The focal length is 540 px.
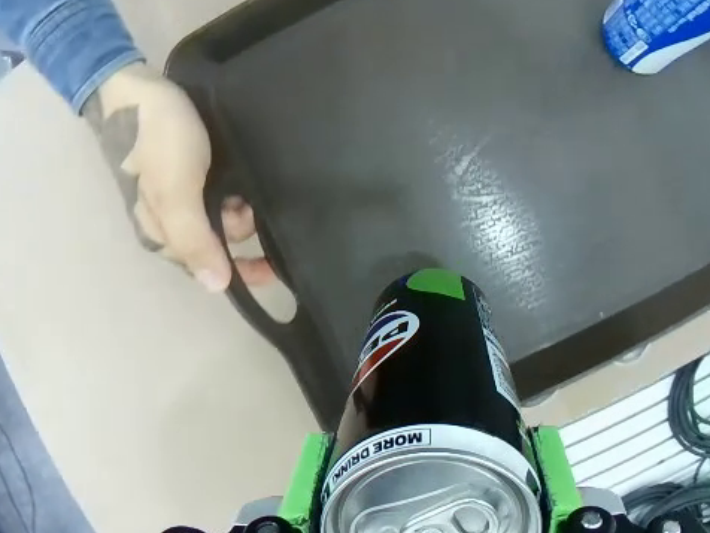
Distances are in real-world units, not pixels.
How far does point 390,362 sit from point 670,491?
26.78 inches

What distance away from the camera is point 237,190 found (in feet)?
1.112

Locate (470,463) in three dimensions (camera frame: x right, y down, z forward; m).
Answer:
(0.024, 0.040, 0.105)

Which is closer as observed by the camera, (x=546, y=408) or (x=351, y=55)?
(x=351, y=55)

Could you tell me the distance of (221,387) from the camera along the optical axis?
0.522m

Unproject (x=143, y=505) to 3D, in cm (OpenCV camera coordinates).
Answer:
(-24.6, 27.6, 55.5)

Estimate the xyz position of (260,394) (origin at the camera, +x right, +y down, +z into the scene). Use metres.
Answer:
(-0.093, 0.126, 0.517)

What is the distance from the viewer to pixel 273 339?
1.043 ft

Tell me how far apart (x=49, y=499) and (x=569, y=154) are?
202.3 cm

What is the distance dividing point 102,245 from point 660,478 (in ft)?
2.484

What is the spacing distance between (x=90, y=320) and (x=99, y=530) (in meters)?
0.281

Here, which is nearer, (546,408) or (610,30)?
(610,30)

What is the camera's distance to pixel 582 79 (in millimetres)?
308

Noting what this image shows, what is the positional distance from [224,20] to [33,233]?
37.2 centimetres

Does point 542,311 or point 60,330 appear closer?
point 542,311

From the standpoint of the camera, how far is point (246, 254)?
0.329 meters

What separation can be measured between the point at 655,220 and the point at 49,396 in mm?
628

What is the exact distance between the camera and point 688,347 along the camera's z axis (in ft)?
1.509

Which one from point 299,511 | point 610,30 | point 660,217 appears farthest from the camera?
point 660,217

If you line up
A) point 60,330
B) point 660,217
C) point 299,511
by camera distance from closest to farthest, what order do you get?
point 299,511
point 660,217
point 60,330

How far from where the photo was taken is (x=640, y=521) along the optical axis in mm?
608

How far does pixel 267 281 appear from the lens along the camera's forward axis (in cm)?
32.9

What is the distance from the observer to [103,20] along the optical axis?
25.0 centimetres
